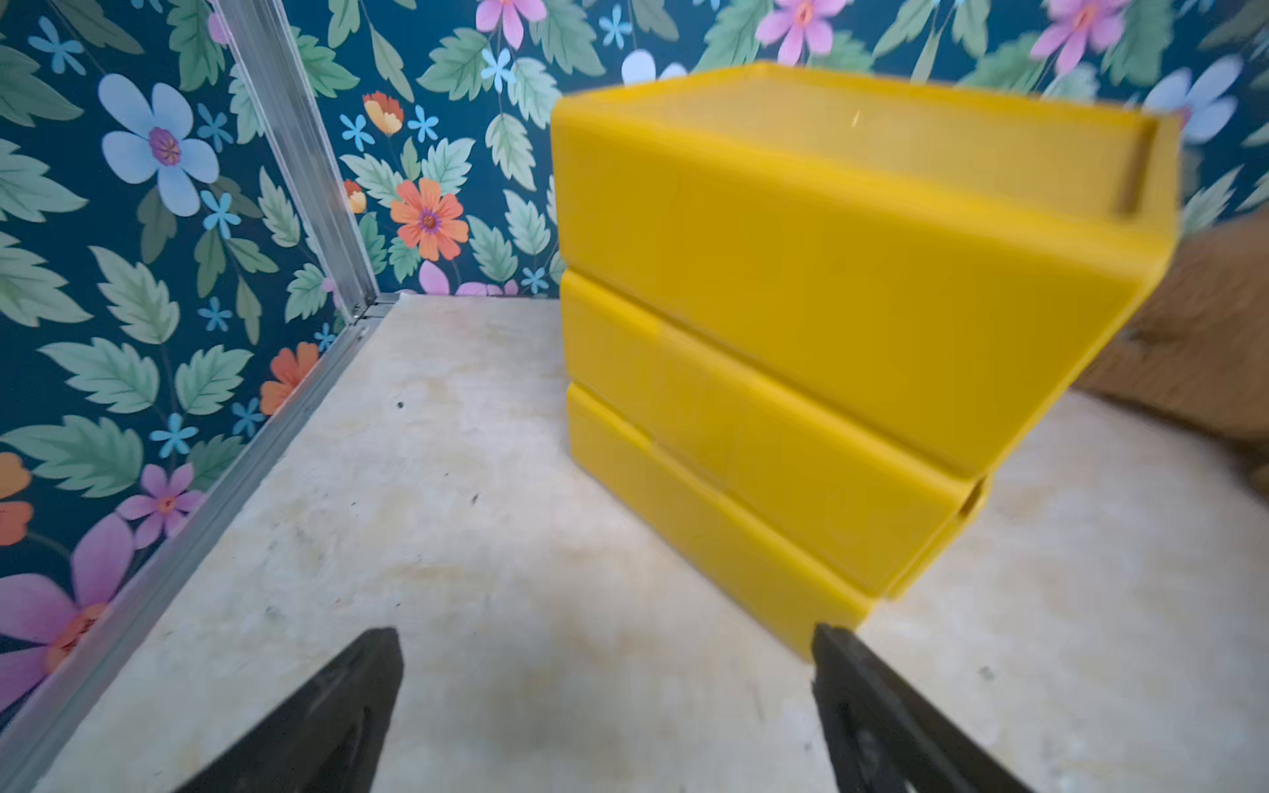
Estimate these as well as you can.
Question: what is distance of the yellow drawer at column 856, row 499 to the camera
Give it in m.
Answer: 0.174 m

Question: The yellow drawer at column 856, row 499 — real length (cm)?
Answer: 20.4 cm

